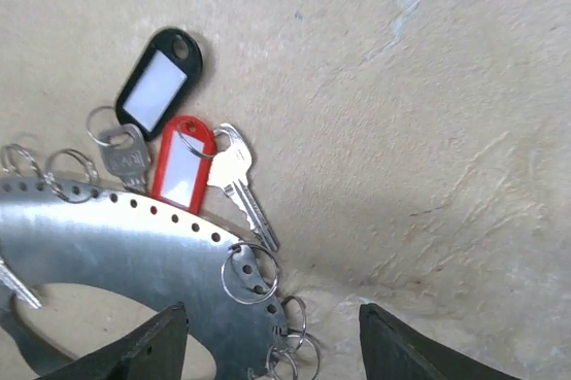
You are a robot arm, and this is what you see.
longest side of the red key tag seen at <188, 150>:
3.6 centimeters.
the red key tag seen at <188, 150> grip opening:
2.1 centimeters.
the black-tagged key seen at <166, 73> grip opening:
2.2 centimeters.
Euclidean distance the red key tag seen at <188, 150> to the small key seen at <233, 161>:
1.8 centimeters.
